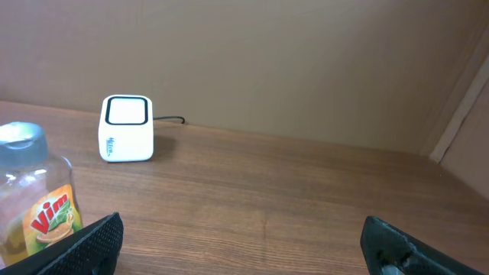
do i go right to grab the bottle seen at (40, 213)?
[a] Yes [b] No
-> [b]
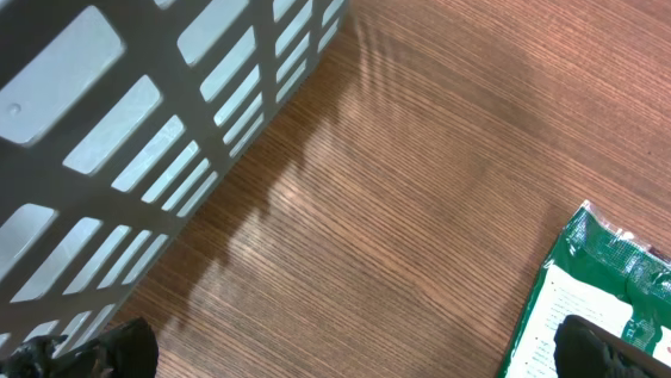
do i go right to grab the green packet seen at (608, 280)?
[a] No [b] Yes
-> [b]
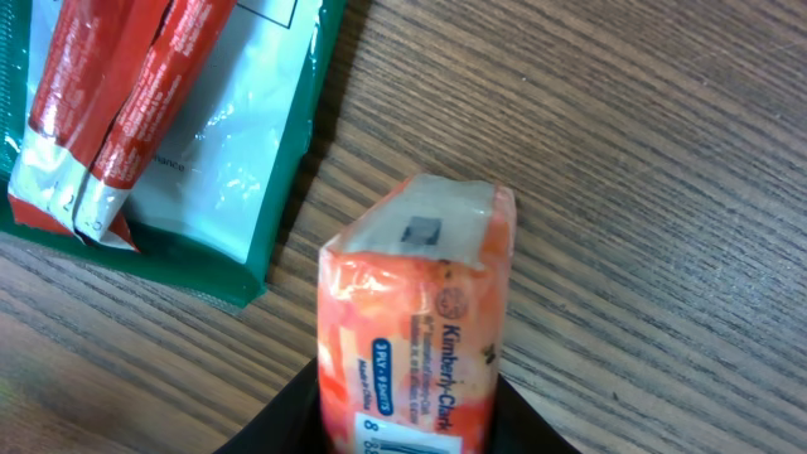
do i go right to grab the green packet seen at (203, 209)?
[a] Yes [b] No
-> [b]
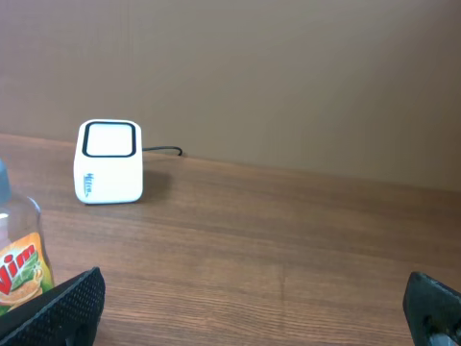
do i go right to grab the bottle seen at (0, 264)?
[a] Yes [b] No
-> [b]
